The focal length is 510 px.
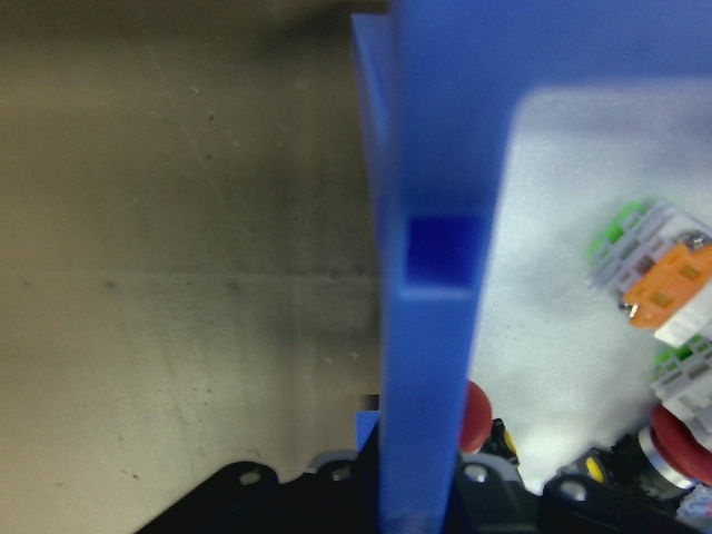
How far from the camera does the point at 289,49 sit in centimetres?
19.7

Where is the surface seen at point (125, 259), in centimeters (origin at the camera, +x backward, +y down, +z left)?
(-24.3, -0.4, 11.1)

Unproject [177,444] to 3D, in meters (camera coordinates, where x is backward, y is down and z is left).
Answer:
(-0.310, 0.107, 0.110)

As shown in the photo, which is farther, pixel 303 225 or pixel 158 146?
pixel 303 225

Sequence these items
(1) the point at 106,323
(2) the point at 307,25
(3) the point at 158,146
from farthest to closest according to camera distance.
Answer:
1. (1) the point at 106,323
2. (3) the point at 158,146
3. (2) the point at 307,25

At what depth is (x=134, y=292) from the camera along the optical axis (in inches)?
9.95

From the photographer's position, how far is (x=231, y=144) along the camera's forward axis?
0.22 meters

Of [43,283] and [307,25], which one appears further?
[43,283]

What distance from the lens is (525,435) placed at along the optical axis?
29.0cm

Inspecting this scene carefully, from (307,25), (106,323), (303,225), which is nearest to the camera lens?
(307,25)

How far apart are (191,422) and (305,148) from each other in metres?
0.18

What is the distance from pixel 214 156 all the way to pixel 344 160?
5.5cm

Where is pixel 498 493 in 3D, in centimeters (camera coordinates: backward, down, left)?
(-10.5, 4.6, -2.8)

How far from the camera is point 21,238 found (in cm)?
23.6

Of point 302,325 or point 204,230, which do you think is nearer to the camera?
point 204,230

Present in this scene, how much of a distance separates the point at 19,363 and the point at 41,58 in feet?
0.54

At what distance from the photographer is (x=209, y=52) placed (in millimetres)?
197

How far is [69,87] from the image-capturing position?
7.97 inches

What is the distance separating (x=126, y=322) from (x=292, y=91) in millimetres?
146

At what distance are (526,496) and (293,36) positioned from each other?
0.565 ft

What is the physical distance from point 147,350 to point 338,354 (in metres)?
0.10

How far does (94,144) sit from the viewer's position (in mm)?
215

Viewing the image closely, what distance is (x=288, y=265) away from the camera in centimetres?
24.7
